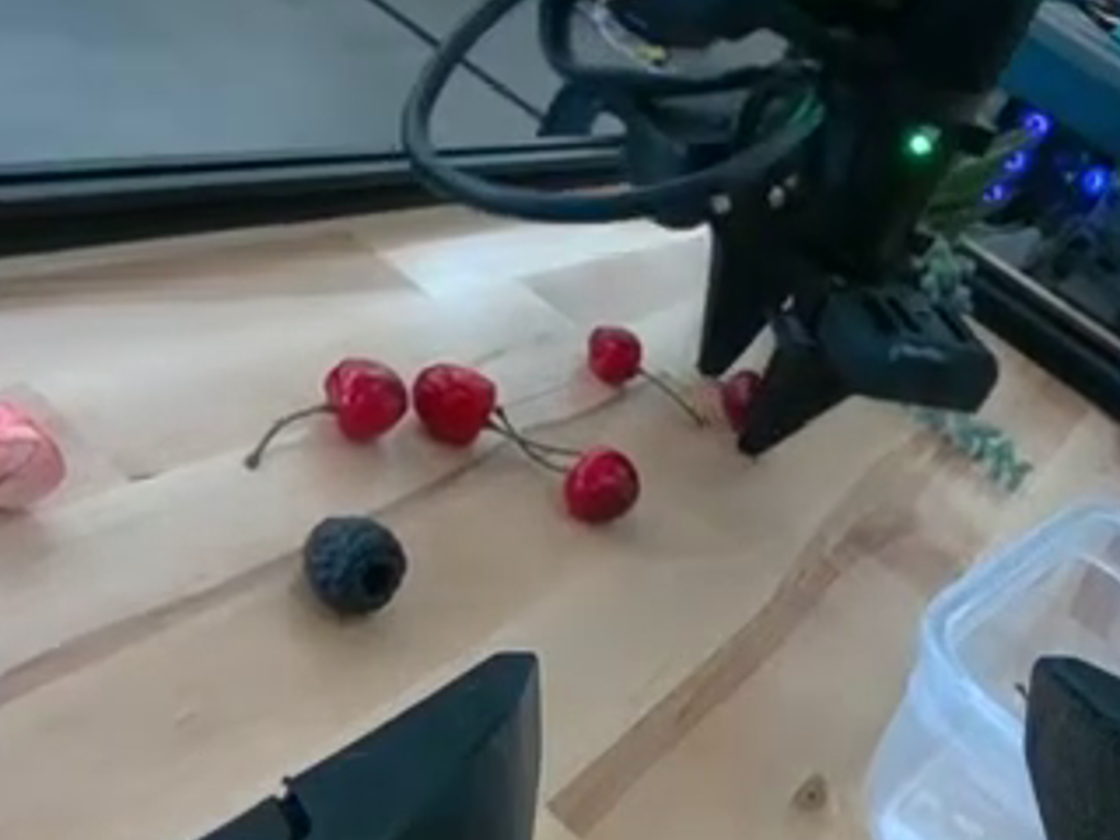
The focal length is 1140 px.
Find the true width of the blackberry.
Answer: 26 mm
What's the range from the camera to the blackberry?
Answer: 276 mm
